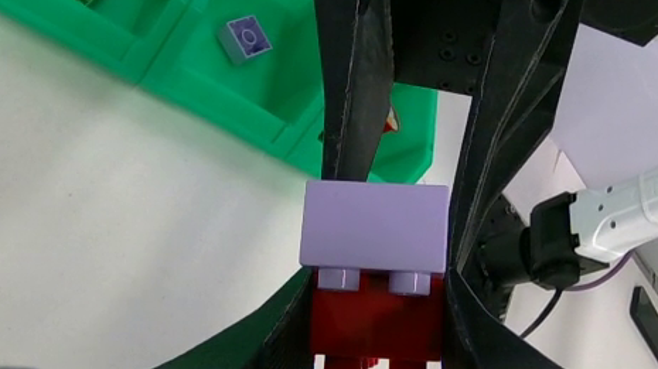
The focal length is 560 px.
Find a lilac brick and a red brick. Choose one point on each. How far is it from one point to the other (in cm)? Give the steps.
Lilac brick: pixel (375, 225), depth: about 11.7 cm
Red brick: pixel (375, 324), depth: about 12.1 cm
Offset across the image: about 2.2 cm
Depth offset = 12.1 - 11.7 = 0.4 cm
Distance = sqrt(offset across the image^2 + depth offset^2) = sqrt(2.2^2 + 0.4^2) = 2.2 cm
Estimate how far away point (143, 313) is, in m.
0.368
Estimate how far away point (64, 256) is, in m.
0.341
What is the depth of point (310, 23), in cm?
49.9
